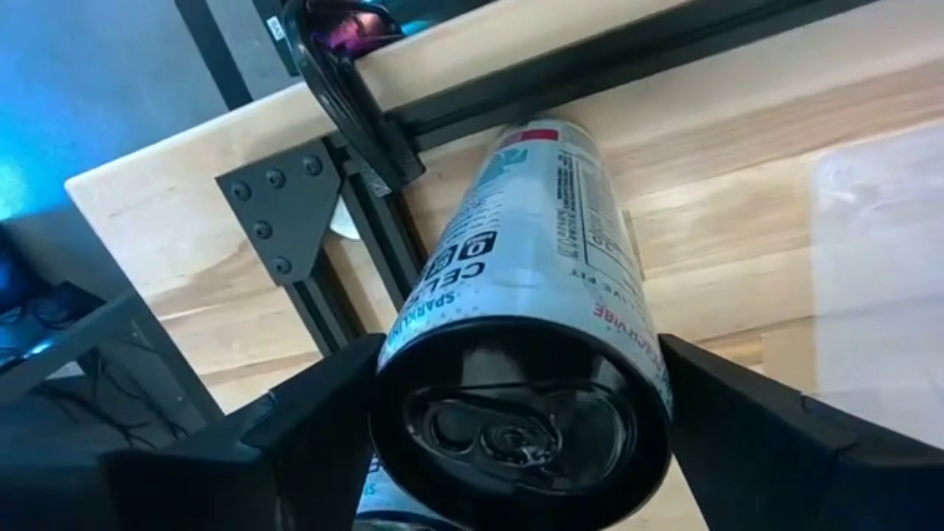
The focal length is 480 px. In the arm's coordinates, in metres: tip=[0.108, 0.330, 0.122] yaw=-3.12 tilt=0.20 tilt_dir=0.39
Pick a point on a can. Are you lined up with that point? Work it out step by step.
Can: pixel (522, 410)
Where the gripper would land: (520, 353)
Gap right in the image ~ 0.003 m
Gap up in the image ~ 0.006 m, ignoring height (the point only appears below the landing spot because of the viewpoint)
Image right, in the arm's axes = (cos(yaw), sin(yaw)) = (cos(-3.12), sin(-3.12)) = (-1.000, -0.022)
Image up, in the arm's axes = (-sin(yaw), cos(yaw)) = (0.022, -1.000)
Move = gap right * image right + gap up * image up = 0.003 * (-1.000, -0.022) + 0.006 * (0.022, -1.000) = (-0.003, -0.006) m
New position = tip + move = (0.108, 0.330) + (-0.003, -0.006) = (0.105, 0.324) m
Length of the move = sqrt((-0.003)**2 + (-0.006)**2) = 0.007 m
Lined up (within 0.02 m)? 0.007 < 0.02, so yes
